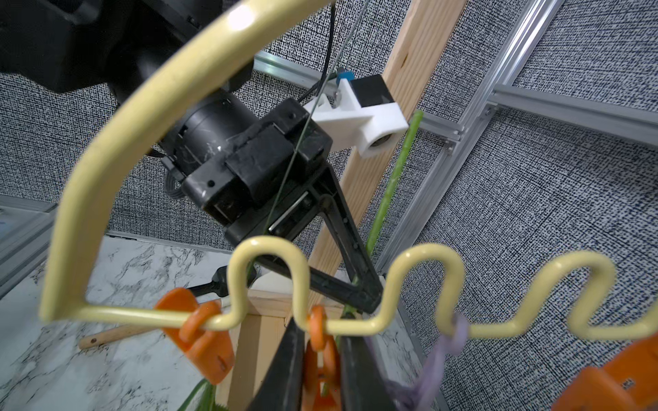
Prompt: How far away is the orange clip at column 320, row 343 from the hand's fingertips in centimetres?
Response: 1.7 cm.

